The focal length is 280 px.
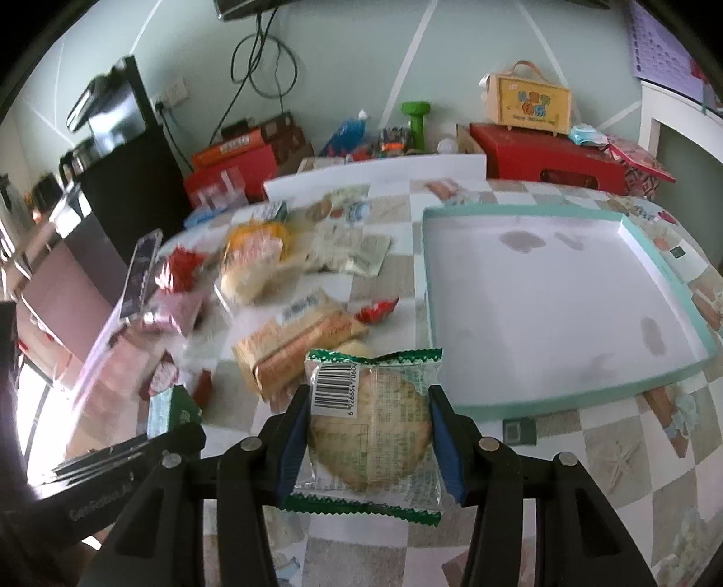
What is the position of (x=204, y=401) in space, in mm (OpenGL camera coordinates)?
(-146, -75, -214)

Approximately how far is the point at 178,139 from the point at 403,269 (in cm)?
93.9

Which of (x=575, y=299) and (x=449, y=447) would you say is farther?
(x=575, y=299)

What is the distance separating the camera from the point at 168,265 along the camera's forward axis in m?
0.303

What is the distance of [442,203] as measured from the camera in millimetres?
344

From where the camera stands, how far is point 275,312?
27.1cm

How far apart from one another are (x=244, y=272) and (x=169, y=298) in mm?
124

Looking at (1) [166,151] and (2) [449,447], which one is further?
(1) [166,151]

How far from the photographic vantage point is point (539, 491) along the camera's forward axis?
0.059m

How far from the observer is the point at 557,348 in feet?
0.597

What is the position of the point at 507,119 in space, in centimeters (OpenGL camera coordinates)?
(32.8, 46.3, -46.1)

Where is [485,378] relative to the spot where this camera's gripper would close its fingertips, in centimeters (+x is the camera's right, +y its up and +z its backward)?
(8.4, -0.6, -5.4)

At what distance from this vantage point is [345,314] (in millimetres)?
219

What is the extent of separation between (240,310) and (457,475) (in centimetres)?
27.6

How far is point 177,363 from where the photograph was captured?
25.1 centimetres

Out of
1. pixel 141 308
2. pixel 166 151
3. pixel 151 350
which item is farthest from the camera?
pixel 166 151

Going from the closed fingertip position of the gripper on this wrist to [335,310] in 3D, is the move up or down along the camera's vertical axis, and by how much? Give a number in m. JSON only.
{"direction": "up", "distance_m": 0.043}

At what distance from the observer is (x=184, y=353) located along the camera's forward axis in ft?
0.849

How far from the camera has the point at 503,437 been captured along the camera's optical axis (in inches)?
6.10

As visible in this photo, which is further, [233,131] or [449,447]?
[233,131]

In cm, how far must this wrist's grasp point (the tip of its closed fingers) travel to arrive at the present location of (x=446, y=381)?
8.2

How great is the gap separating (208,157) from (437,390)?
2.464 feet

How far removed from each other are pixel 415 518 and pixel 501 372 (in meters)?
0.130

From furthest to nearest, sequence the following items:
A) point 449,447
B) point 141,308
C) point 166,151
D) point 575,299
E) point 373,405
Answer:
point 166,151 > point 141,308 > point 575,299 > point 373,405 > point 449,447

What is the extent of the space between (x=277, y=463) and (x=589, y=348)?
0.762 ft

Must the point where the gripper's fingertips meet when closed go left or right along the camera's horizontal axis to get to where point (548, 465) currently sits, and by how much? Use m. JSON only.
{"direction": "right", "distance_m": 0.057}

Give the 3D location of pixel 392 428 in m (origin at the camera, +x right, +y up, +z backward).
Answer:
(0.010, -0.040, -0.096)
